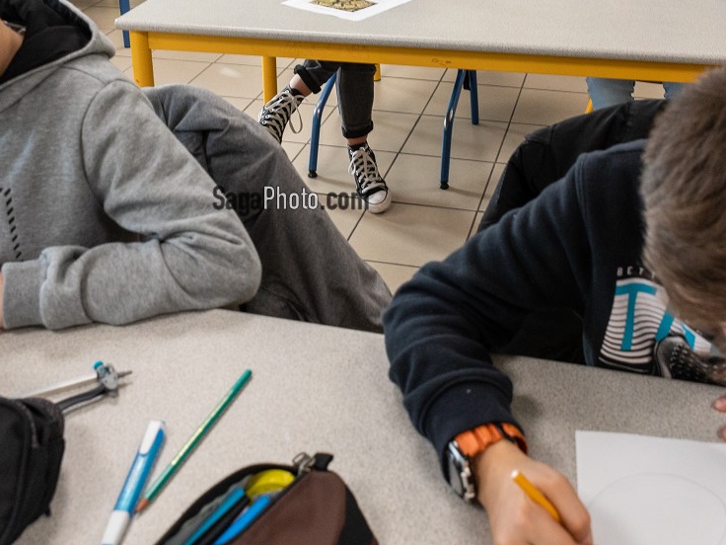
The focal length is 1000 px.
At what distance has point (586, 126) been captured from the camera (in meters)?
1.21

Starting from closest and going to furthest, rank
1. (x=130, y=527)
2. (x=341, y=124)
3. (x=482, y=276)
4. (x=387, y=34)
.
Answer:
1. (x=130, y=527)
2. (x=482, y=276)
3. (x=387, y=34)
4. (x=341, y=124)

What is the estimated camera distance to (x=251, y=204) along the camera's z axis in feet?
4.02

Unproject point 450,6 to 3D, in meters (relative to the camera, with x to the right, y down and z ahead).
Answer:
(0.19, -0.58, 2.16)

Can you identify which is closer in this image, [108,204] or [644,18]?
[108,204]

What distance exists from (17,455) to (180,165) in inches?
17.0

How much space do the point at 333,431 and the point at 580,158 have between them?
13.8 inches

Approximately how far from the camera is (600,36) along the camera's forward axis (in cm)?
195

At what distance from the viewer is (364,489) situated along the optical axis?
0.84 metres

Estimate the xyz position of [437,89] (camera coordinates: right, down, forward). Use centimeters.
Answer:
(27, -68, 370)

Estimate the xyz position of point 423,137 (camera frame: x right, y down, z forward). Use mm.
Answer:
(195, -437, 3250)

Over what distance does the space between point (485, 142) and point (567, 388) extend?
7.58 ft

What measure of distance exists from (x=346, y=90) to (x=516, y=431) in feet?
6.81

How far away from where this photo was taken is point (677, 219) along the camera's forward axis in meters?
0.74

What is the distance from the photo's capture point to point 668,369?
107cm

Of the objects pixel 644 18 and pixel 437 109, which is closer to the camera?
pixel 644 18

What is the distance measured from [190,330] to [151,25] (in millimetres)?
1199

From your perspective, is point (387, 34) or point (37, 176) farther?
point (387, 34)

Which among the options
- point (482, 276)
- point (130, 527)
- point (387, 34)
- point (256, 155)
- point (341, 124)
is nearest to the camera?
point (130, 527)

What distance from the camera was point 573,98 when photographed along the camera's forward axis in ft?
11.8

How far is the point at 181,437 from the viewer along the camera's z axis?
89cm

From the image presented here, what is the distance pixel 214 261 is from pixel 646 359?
46 centimetres

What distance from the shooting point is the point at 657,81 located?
1904mm
